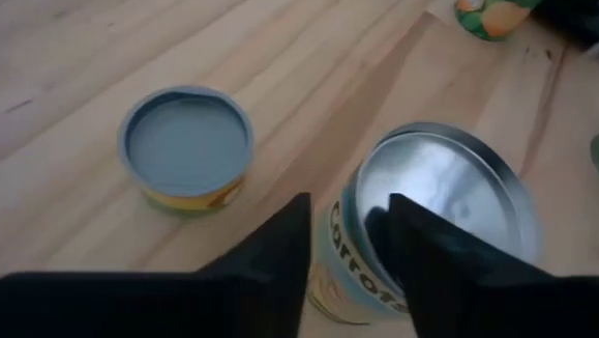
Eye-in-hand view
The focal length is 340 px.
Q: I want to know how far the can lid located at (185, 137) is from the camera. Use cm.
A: Maybe 16.8 centimeters.
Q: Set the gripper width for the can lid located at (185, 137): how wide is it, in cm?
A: Somewhere near 6.1 centimeters.
